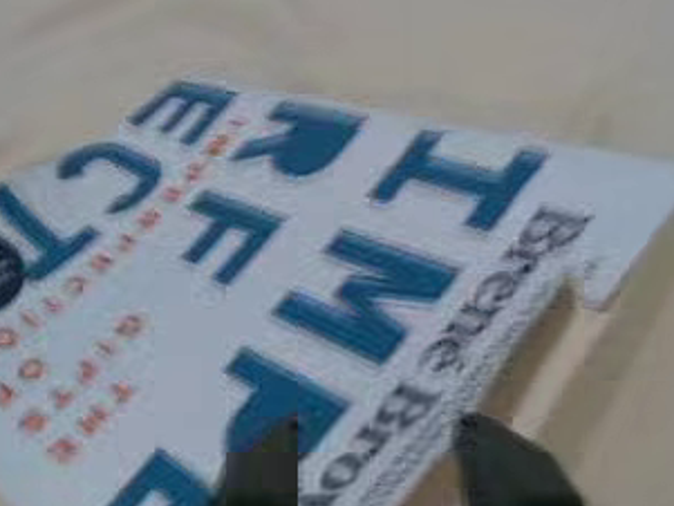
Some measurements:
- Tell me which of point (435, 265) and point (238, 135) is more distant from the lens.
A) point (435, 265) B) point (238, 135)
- B)
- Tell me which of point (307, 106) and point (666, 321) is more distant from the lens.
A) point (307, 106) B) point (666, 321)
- A)
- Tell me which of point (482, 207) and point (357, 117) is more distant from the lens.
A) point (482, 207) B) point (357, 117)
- B)
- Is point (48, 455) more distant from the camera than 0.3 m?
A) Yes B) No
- B)
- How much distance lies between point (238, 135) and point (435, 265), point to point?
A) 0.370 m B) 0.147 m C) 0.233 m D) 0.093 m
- D)
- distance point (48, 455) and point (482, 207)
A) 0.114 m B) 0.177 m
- A)
